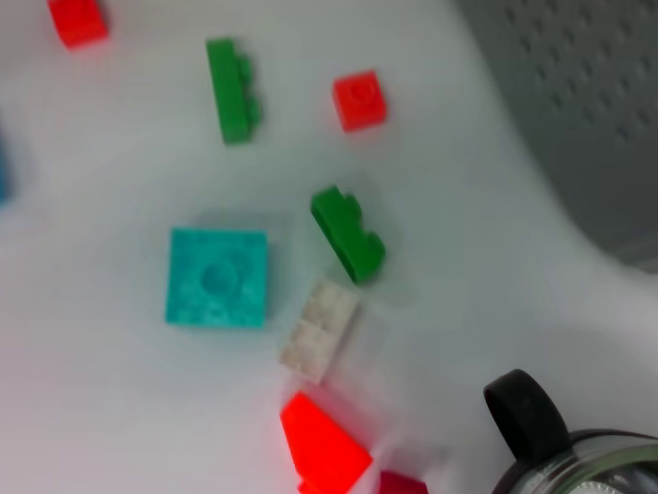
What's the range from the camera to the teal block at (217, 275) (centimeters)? 21.1 cm or so.
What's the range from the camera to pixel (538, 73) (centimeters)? 20.1 cm or so.
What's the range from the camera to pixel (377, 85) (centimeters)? 22.8 cm or so.
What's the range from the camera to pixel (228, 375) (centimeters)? 21.3 cm or so.
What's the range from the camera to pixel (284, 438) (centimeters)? 21.0 cm or so.
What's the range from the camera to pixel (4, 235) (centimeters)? 21.9 cm or so.
